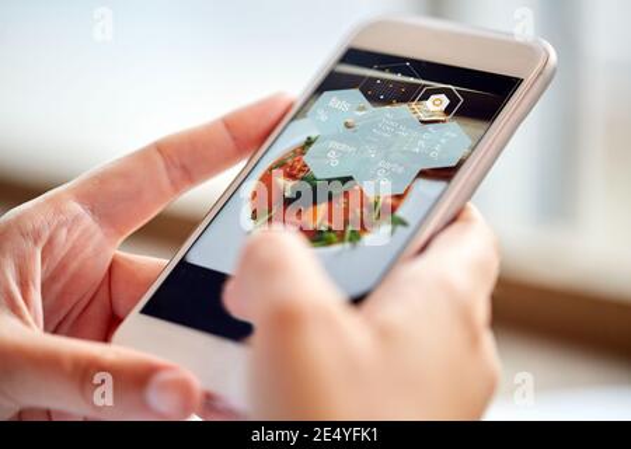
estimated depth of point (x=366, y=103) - 380 millimeters
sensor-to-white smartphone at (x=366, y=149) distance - 370 millimeters
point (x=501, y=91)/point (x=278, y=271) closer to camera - point (x=278, y=271)
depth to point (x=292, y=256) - 288 millimeters
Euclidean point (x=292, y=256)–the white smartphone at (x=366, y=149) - 88 millimeters
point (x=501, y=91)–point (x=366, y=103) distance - 36 millimeters
